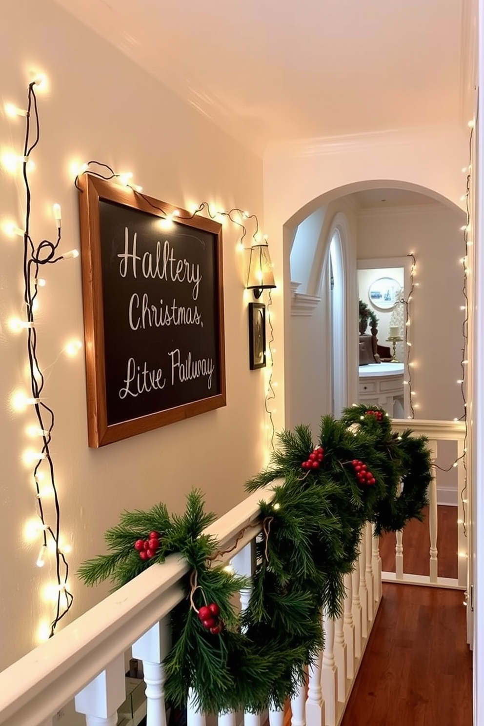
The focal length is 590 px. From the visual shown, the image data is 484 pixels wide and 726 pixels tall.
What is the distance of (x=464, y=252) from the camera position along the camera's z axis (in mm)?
5012

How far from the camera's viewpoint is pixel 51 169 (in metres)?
1.65

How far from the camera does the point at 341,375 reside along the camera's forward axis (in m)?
5.40

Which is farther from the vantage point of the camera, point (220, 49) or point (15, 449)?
point (220, 49)

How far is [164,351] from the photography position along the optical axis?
7.22ft

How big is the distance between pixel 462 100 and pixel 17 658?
8.95 ft

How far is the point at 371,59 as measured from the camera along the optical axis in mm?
2246

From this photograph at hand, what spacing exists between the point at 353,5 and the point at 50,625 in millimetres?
2083

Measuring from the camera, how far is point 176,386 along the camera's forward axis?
90.4 inches

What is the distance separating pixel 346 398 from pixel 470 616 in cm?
296

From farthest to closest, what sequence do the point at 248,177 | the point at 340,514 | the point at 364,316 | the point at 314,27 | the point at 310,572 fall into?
1. the point at 364,316
2. the point at 248,177
3. the point at 314,27
4. the point at 340,514
5. the point at 310,572

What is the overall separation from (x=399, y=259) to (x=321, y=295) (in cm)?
100

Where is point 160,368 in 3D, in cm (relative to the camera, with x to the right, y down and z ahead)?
(-30, 2, 218)

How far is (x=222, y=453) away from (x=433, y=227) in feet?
11.2

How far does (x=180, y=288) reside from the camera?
7.65ft

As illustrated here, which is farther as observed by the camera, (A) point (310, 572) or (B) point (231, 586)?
(A) point (310, 572)

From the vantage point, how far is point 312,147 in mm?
3227

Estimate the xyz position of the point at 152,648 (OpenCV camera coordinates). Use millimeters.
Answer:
(-138, 440, 906)

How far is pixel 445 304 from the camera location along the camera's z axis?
16.8 feet

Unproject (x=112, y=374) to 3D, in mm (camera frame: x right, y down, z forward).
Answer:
(-418, 39, 1894)

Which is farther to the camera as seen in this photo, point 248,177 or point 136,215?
point 248,177

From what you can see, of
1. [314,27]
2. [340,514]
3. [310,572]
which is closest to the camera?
[310,572]

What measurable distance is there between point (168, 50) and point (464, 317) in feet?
11.9
